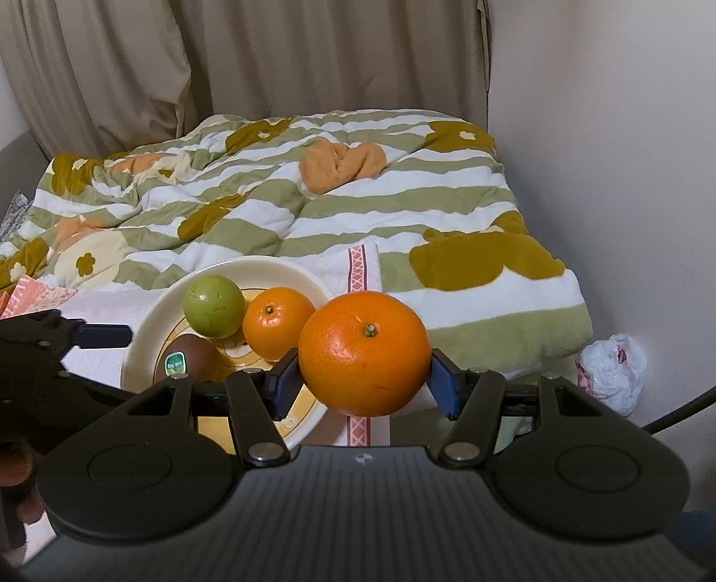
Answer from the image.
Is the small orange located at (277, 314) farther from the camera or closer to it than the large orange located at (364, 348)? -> farther
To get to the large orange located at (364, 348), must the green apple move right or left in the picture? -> right
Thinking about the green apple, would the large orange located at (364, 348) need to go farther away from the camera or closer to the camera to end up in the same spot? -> farther
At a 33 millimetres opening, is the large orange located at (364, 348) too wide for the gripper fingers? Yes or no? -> yes
